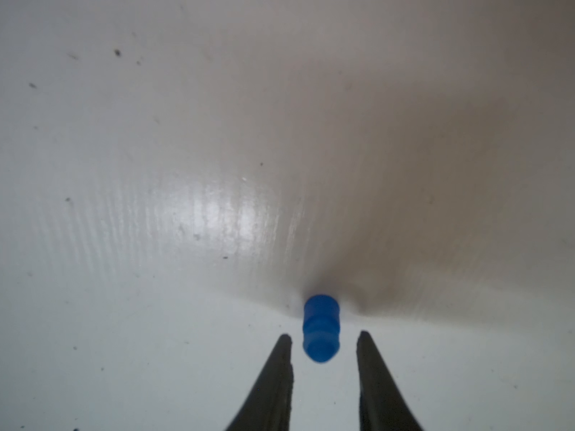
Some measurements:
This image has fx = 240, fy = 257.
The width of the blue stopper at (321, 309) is 1.5 centimetres.
